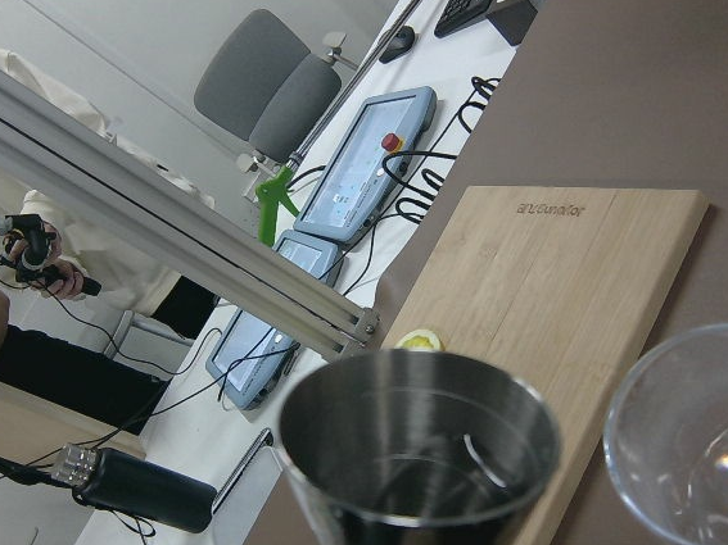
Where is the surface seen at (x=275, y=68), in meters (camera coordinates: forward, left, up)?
(2.177, 0.324, 0.746)

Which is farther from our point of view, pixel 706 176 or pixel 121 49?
pixel 121 49

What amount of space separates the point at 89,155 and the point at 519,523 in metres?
0.425

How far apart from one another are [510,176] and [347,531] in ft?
1.557

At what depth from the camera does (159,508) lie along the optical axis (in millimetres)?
827

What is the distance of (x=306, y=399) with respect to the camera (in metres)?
0.226

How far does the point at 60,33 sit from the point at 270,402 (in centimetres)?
190.9

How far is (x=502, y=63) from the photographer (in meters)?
0.917

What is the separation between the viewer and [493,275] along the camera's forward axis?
51.6 centimetres

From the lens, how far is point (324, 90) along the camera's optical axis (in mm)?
2171

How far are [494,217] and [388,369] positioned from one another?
0.341m

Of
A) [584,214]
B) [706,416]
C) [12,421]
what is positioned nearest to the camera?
[706,416]

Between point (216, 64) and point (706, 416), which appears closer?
point (706, 416)

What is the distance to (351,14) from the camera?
2.703 metres

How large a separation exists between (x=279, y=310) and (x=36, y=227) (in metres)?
0.730

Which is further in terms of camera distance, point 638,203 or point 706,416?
point 638,203

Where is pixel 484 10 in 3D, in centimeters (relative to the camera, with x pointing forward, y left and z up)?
(102.7, -20.7, 44.9)

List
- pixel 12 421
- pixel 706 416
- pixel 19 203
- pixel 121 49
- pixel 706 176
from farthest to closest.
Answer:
pixel 121 49, pixel 19 203, pixel 12 421, pixel 706 176, pixel 706 416

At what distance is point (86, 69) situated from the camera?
2.219 meters

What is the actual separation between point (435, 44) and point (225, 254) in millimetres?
775

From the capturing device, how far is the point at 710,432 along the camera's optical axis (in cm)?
19.7

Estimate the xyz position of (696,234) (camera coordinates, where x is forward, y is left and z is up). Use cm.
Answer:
(41.3, -22.8, 2.6)

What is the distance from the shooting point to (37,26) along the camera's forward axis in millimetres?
2122
